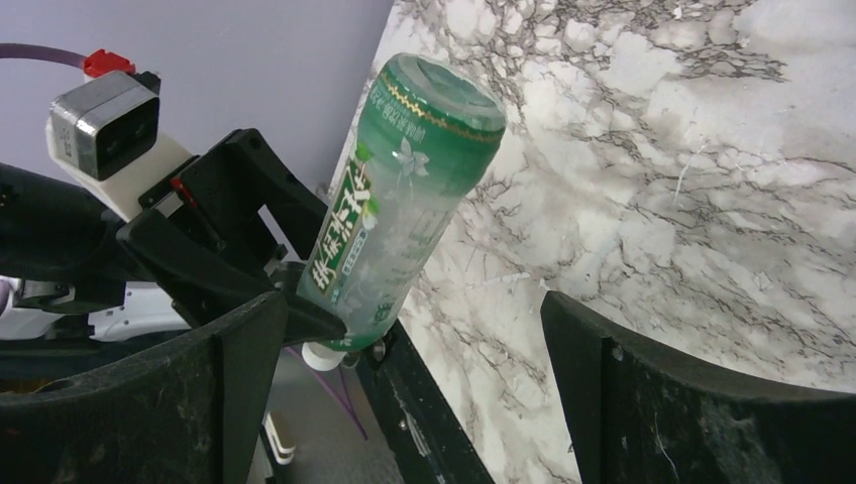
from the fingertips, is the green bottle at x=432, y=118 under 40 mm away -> no
